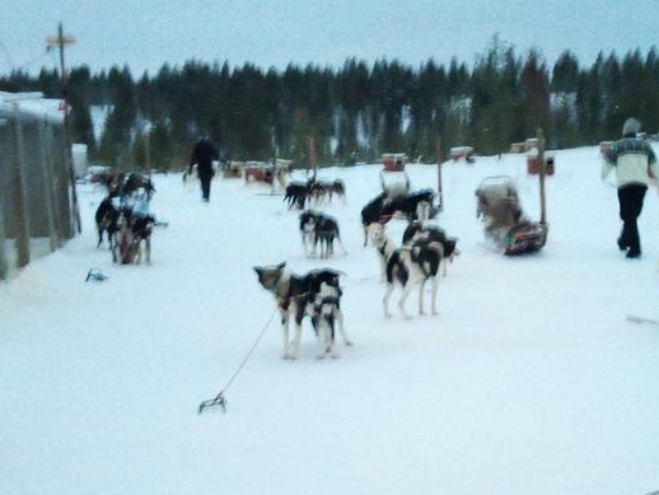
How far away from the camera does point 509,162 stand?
31.8 metres

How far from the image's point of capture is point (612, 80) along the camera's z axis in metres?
65.8

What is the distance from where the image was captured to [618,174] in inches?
544

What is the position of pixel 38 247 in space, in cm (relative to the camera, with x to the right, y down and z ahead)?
(-478, 6, 1610)

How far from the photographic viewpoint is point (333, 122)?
67.7 metres

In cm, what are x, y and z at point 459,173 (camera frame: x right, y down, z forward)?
(445, -248, 3063)

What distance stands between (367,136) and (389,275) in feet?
187

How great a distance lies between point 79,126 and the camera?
60.0 m

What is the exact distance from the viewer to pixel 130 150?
196 ft

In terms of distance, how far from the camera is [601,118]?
54.6m

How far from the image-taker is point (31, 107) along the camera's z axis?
1549cm

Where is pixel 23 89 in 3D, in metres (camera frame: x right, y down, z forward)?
(-18.74, -9.61, 61.44)

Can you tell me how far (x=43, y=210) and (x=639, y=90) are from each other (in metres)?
43.9

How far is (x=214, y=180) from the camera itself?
1480 inches

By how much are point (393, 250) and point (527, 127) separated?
3777 cm

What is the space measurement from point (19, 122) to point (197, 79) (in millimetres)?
60388
